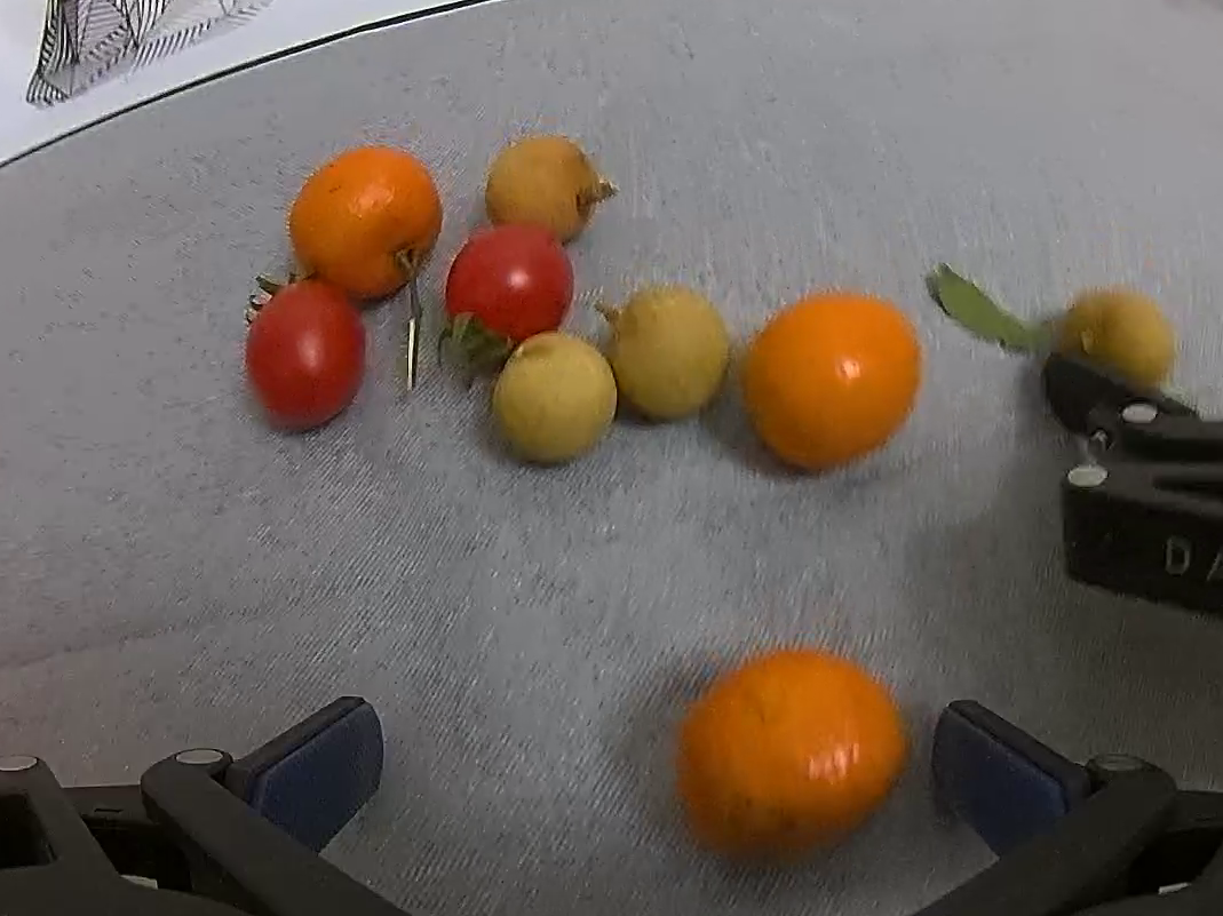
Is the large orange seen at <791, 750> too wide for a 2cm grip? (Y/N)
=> Y.
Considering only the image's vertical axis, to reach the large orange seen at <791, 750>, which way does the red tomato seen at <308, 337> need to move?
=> down
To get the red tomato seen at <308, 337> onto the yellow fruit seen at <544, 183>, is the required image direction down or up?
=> up
